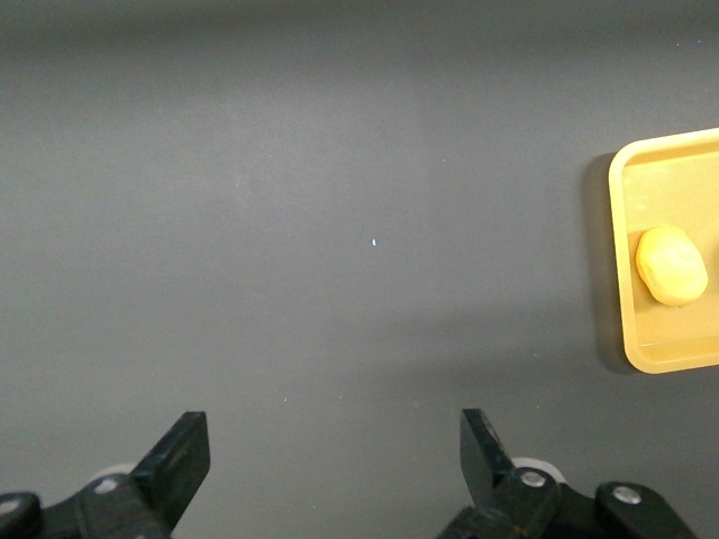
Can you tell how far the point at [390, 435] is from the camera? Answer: Maybe 0.532 m.
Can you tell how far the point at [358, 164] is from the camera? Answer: Maybe 0.501 m.
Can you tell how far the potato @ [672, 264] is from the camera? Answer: Maybe 0.441 m.
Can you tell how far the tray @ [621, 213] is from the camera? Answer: Maybe 0.482 m.
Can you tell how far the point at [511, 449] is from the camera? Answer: Maybe 0.533 m.
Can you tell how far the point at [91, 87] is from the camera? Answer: Maybe 0.494 m.
